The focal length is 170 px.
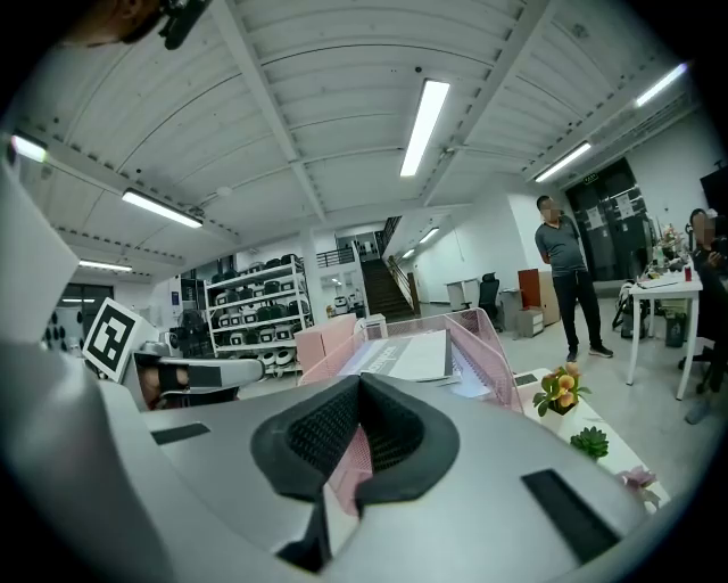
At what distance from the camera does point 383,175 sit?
2.383 m

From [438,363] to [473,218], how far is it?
4.191 meters

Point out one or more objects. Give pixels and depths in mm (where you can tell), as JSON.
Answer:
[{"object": "organizer", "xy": [482, 339]}, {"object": "notebook", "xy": [416, 355], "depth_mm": 285}]

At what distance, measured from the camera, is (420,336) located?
38.9 cm

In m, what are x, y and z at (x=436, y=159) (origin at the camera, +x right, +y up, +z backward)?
(1.112, 1.936, -2.098)

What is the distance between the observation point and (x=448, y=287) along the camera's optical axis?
4.131 meters

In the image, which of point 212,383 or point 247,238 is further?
point 247,238

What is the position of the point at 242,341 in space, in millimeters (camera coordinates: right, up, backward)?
(-2238, -972, -2788)

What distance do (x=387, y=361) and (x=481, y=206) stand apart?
158.81 inches

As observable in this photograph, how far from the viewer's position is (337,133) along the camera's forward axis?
1489 millimetres

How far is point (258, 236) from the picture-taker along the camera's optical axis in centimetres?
319.1

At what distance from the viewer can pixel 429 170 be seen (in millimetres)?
2338

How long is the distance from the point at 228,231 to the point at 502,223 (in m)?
5.269

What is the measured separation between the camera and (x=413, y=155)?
4.941 ft

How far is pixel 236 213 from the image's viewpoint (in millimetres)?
2390

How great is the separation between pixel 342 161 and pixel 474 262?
3.439 meters

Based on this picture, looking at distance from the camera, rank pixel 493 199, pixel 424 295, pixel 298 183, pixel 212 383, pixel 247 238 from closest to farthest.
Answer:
1. pixel 212 383
2. pixel 298 183
3. pixel 493 199
4. pixel 247 238
5. pixel 424 295

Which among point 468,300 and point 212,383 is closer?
point 212,383
